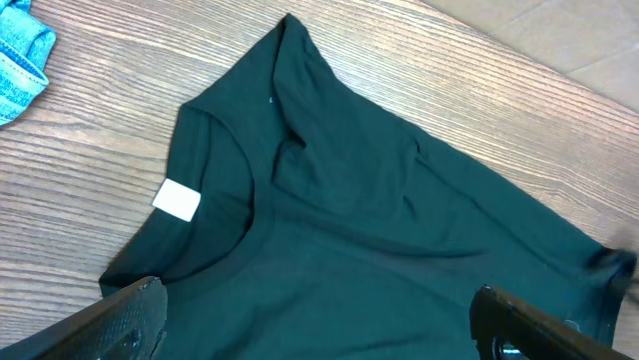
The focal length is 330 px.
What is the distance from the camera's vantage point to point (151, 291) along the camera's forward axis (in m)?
0.088

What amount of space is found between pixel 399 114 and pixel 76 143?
32.0 cm

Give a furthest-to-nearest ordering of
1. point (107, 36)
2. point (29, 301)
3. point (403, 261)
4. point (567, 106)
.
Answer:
1. point (567, 106)
2. point (403, 261)
3. point (107, 36)
4. point (29, 301)

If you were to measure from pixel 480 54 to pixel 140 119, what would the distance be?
407mm

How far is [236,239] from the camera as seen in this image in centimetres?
31.1

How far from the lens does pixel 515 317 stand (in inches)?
2.94

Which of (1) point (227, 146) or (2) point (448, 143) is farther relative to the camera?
(2) point (448, 143)

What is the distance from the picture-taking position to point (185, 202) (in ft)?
0.976

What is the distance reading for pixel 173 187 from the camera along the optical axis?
295 millimetres

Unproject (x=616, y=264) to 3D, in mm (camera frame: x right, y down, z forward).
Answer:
(441, 124, 479)

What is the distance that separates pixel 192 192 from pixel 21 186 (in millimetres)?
130

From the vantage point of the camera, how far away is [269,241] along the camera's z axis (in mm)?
321

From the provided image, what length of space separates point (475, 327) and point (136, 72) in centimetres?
32.1

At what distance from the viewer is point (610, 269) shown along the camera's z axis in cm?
47.7

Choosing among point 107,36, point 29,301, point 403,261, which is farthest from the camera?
point 403,261

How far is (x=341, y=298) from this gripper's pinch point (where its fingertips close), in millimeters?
266

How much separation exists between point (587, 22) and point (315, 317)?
452 millimetres

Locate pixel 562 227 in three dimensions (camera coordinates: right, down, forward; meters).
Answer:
(0.342, 0.066, 0.453)

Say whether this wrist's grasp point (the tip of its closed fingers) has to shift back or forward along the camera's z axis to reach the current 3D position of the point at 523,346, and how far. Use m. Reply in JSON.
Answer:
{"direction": "back", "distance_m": 0.023}

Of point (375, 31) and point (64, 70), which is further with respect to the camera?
point (375, 31)

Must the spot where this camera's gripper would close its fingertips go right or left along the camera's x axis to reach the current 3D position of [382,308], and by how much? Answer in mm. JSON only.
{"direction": "right", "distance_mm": 70}

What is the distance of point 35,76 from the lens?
232mm

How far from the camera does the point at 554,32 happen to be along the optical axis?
0.396m

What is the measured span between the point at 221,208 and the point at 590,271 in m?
0.526

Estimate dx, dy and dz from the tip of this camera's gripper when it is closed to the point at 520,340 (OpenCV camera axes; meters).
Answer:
(0.047, 0.003, -0.022)

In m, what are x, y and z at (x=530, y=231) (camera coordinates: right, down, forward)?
(0.283, 0.068, 0.434)

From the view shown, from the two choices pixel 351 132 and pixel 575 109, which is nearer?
pixel 351 132
